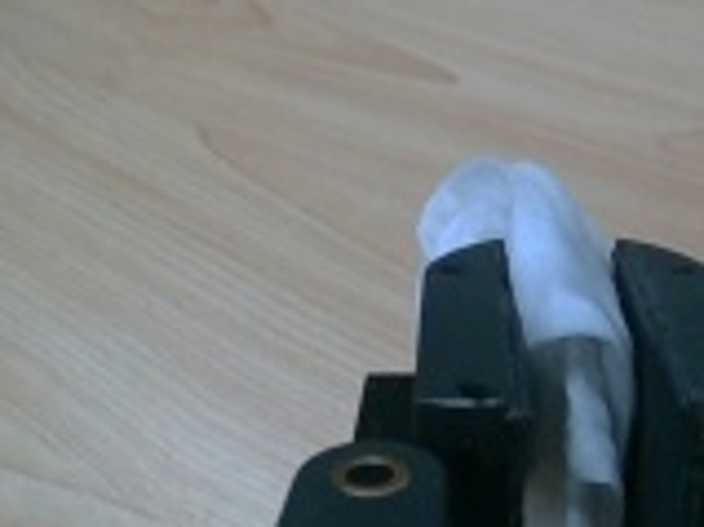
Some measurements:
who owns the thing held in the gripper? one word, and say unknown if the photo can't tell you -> unknown
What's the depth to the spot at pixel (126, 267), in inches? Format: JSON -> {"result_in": 10.2}
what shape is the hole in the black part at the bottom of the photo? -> it's round, though it looks oval from this angle.
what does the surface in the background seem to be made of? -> it looks like wood or a wood-effect laminate.
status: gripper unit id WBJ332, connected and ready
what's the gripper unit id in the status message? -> the gripper unit id is WBJ332.
